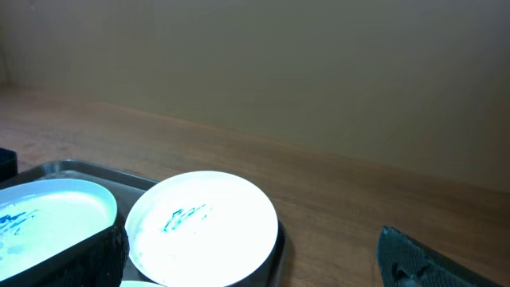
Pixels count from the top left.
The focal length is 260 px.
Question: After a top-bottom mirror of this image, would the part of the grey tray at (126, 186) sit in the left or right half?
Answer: Left

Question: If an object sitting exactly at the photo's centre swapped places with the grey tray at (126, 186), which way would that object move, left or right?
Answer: Left

